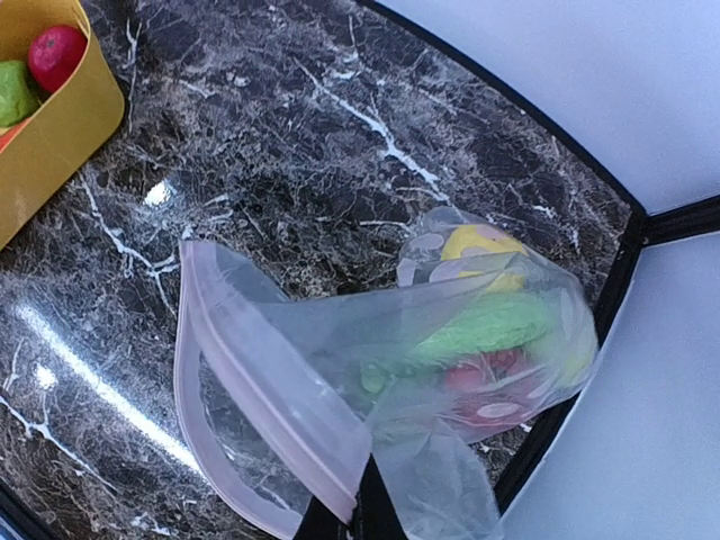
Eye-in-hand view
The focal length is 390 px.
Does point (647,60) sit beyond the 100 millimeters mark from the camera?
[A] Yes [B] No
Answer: A
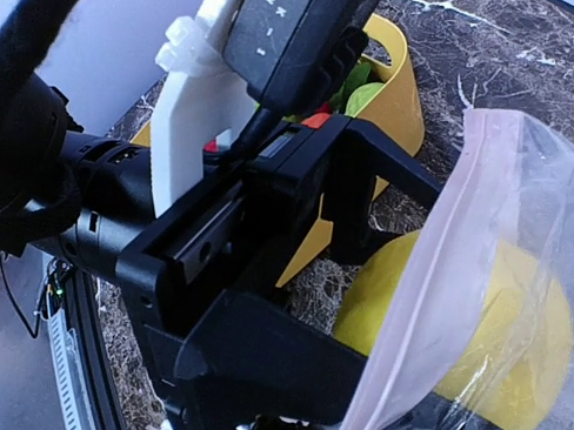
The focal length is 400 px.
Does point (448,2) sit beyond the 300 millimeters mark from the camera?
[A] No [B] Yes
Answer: B
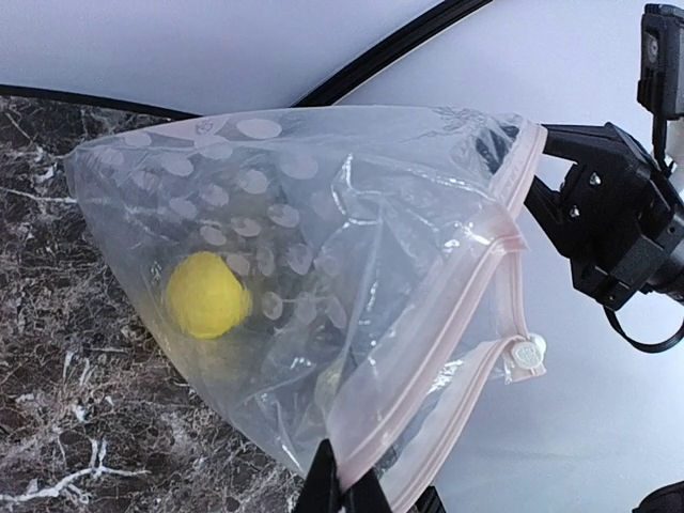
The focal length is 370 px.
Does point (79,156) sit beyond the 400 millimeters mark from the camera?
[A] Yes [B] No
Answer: B
